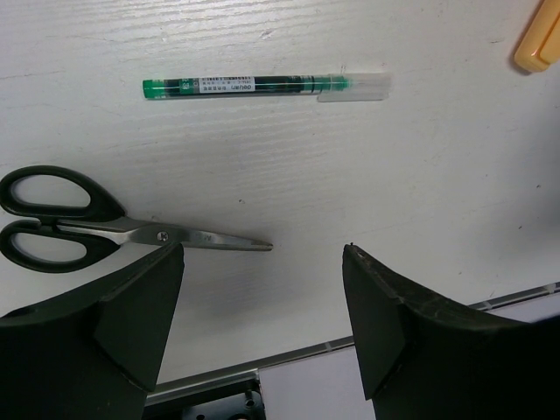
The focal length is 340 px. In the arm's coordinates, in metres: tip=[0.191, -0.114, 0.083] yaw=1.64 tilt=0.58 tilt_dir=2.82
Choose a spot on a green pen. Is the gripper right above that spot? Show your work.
Green pen: at (254, 85)
Spot straight below the gripper: (237, 200)
Error right in the image ~ 0.011 m
Error up in the image ~ 0.068 m
Image right, in the arm's axes = (cos(yaw), sin(yaw)) = (cos(1.64), sin(1.64)) = (-0.069, 0.998)
Image up, in the arm's axes = (-sin(yaw), cos(yaw)) = (-0.998, -0.069)
Move = error right * image right + error up * image up = 0.011 * (-0.069, 0.998) + 0.068 * (-0.998, -0.069) = (-0.069, 0.006) m
New position = tip + move = (0.191, -0.114) + (-0.069, 0.006) = (0.122, -0.108) m
Length of the move = sqrt((-0.069)**2 + 0.006**2) = 0.069 m
Lined up (within 0.02 m)? 0.069 >= 0.02, so no
